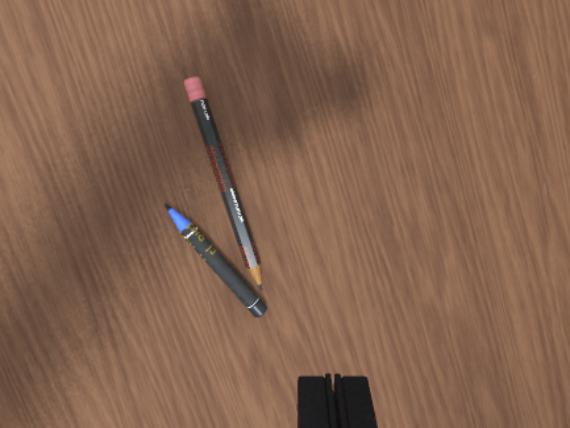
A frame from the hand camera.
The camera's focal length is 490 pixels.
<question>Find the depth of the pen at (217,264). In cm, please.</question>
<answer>It's about 27.9 cm away.</answer>
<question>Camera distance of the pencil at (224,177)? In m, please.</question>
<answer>It's roughly 0.273 m from the lens.</answer>
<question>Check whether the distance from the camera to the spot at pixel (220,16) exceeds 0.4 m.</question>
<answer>no</answer>
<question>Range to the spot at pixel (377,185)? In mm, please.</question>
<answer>Maybe 296 mm.</answer>
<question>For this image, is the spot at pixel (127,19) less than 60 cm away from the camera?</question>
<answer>yes</answer>
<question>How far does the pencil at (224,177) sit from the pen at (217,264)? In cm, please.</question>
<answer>My estimate is 4.9 cm.</answer>
